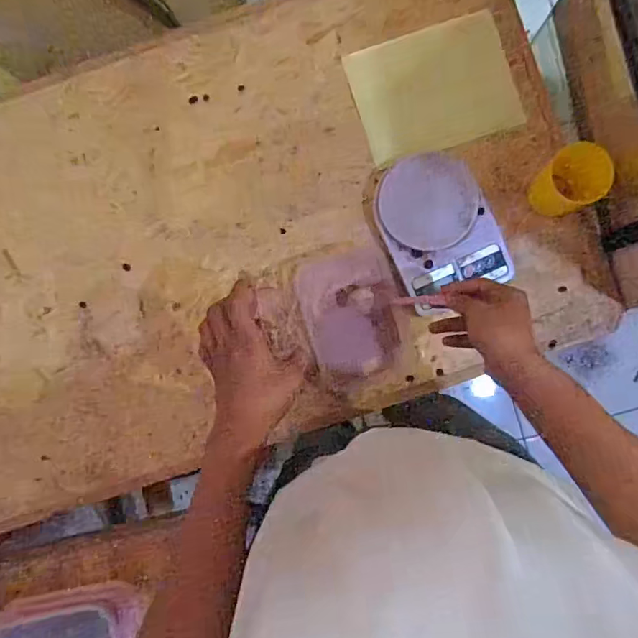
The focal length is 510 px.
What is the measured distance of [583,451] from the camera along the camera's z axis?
434 mm

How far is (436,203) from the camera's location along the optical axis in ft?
2.161

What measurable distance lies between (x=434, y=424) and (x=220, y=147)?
48.0cm

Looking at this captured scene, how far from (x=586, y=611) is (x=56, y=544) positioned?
69.6 cm

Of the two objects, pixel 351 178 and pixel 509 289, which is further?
pixel 351 178

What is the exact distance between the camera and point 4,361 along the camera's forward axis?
0.719 meters

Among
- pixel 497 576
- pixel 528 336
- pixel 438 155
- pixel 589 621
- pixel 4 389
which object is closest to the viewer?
pixel 589 621

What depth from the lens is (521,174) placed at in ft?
2.185

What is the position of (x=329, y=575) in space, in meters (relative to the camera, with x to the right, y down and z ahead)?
(0.006, 0.149, 0.295)

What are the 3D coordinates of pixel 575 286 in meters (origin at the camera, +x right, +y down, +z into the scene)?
(0.340, -0.043, 0.676)

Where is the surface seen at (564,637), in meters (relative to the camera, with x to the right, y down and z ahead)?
(0.102, 0.133, 0.212)

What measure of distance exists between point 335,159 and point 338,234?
10.4cm

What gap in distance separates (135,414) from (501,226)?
554 millimetres

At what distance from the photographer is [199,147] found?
0.712 meters

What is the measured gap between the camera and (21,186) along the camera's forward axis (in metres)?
0.715

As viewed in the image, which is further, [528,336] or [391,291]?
[391,291]

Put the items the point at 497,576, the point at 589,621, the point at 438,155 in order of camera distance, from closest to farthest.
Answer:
the point at 589,621 < the point at 497,576 < the point at 438,155

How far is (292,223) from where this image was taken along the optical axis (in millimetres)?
698

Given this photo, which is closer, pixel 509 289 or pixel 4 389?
pixel 509 289

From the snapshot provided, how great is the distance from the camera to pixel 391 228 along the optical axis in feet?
2.186

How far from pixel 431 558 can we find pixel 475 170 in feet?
1.690

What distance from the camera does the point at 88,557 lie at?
2.257 ft

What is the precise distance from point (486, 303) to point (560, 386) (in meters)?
0.101
